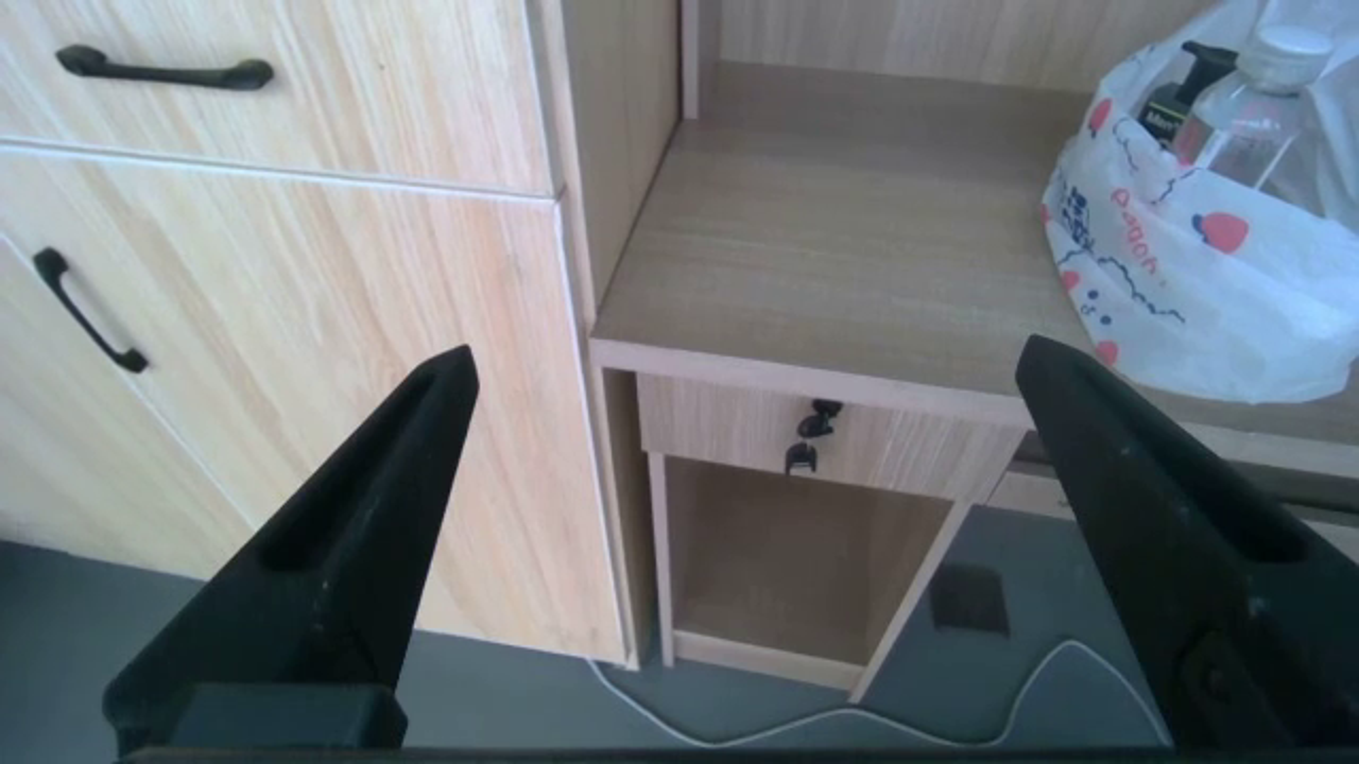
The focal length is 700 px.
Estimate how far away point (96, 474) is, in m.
0.79
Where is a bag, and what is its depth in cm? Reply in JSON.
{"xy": [1211, 274], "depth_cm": 42.6}
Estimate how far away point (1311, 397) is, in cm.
45.5
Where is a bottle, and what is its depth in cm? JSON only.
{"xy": [1243, 126], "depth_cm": 40.0}
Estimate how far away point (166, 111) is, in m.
0.42
